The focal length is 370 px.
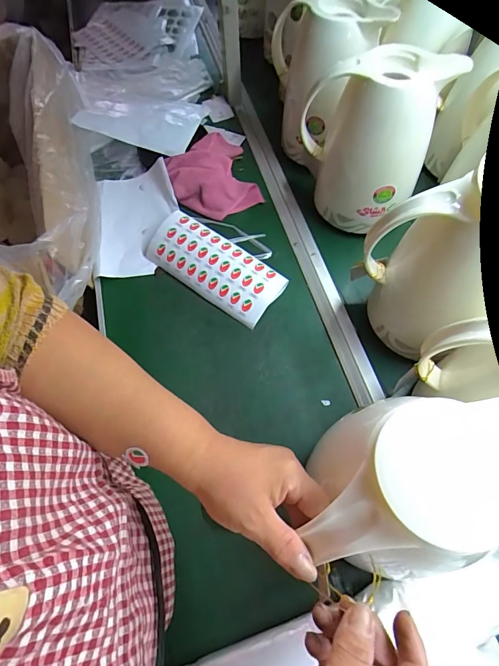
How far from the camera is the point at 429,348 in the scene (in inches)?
14.45

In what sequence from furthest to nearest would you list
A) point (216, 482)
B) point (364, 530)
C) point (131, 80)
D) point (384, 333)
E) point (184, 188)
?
point (131, 80) → point (184, 188) → point (384, 333) → point (216, 482) → point (364, 530)

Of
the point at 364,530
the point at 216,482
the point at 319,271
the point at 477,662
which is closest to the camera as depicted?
the point at 364,530

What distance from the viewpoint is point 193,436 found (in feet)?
0.933

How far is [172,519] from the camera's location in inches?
17.50

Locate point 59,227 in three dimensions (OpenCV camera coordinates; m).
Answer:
(-0.262, -0.145, 0.512)

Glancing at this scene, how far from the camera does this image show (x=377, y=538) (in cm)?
23.7

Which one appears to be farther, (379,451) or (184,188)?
(184,188)

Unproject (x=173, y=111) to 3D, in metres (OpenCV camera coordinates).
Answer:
(-0.154, -0.452, 0.758)

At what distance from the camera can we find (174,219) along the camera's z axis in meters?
0.630

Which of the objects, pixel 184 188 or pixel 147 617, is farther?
pixel 184 188

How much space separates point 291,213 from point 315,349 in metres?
0.267

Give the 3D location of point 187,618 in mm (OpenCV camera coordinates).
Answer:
(-68, 313, 408)

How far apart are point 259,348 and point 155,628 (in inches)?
13.67

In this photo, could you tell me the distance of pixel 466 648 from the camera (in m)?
0.365

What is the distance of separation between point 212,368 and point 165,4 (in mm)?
1052

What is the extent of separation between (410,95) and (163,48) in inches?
27.26

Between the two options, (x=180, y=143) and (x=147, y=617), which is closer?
(x=147, y=617)

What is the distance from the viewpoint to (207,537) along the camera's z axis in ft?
1.445

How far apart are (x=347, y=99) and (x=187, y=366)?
17.36 inches

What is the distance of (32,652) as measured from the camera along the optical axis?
0.176 metres

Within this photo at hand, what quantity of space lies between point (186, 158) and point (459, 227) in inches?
19.12

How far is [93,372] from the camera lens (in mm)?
292
